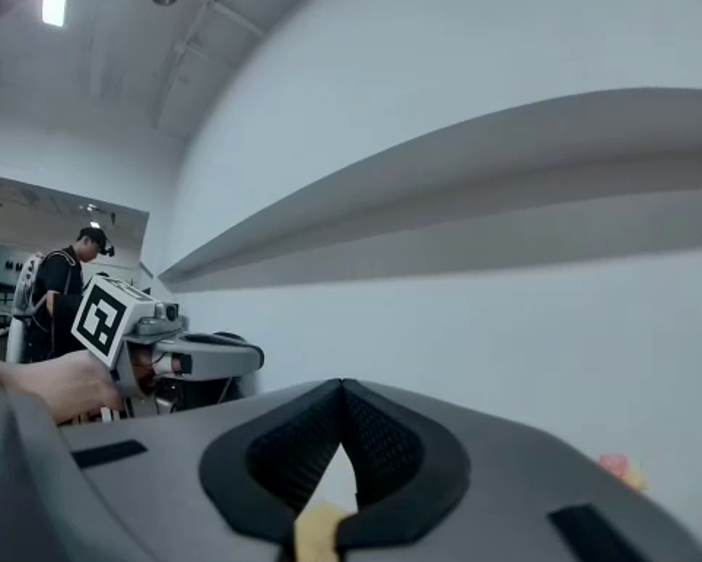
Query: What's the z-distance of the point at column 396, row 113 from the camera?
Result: about 26.9 cm
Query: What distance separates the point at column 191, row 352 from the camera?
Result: about 16.1 cm
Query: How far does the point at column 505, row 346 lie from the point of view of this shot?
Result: about 30.1 cm
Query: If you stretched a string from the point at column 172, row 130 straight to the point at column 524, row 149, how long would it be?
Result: about 336.0 cm
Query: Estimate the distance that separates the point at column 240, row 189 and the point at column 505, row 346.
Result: about 74.1 cm
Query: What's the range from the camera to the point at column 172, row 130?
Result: about 190.4 cm
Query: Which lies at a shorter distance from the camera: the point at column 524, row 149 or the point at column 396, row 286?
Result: the point at column 524, row 149
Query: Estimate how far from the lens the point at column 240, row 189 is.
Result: about 58.3 cm
